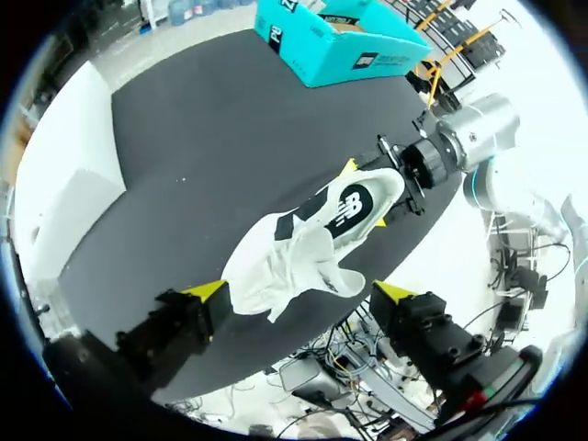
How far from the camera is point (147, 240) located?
24.7cm

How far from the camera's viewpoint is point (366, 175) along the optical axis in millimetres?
251

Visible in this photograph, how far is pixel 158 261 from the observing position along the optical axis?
0.816ft

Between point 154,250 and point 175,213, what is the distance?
0.072 meters

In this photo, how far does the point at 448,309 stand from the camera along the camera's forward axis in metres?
1.385

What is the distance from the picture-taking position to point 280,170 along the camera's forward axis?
309 millimetres

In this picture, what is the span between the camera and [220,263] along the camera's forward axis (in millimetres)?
275

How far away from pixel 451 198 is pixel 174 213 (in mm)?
657

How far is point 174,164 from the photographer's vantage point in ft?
0.878

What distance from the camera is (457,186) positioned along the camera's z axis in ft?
1.454

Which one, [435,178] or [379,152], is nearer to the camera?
[435,178]

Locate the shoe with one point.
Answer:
(309,249)

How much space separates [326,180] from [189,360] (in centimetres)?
41.9

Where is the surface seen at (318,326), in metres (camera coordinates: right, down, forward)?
(0.036, 0.194, 0.301)

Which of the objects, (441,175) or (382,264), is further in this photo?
(382,264)

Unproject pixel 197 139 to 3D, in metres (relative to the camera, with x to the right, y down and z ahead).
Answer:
(-0.171, -0.132, 0.280)

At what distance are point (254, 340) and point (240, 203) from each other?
23.1 centimetres

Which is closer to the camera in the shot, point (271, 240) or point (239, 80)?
point (271, 240)
